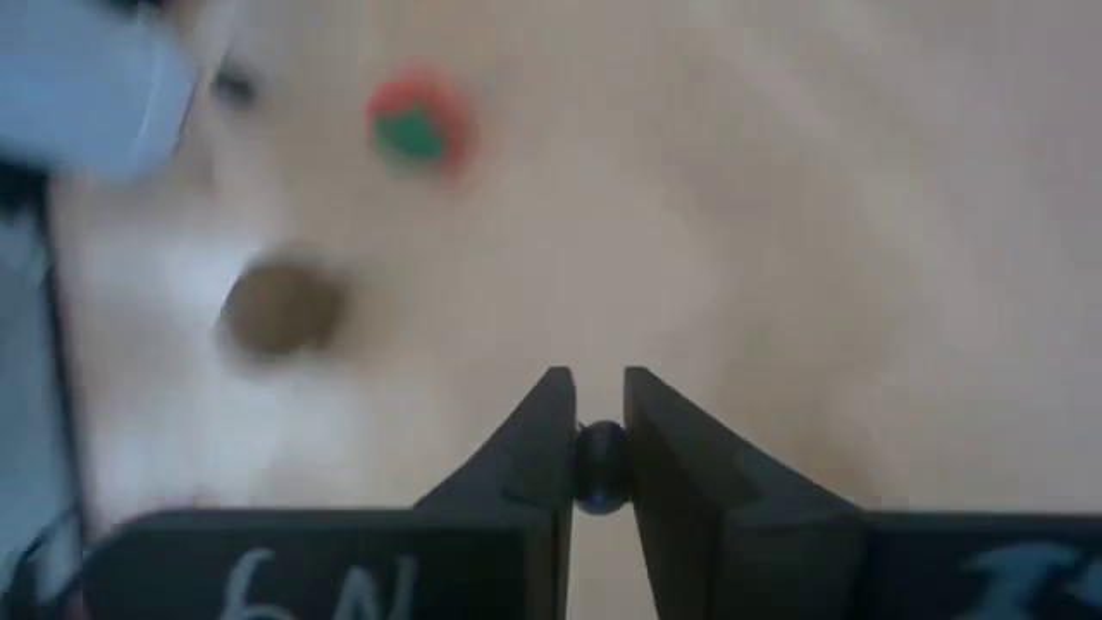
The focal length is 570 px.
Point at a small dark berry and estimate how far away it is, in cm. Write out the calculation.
Location: (600, 465)
Edges: (602, 421), (602, 514)
Apparent size = 514 − 421 = 93 px
Physical size ≈ 1.5 cm
Depth = focal length × physical size / apparent size = 570 × 1.5 / 93 = 9.2 cm
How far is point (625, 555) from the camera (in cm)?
20.9
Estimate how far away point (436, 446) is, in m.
0.261
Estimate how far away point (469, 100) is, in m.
0.282
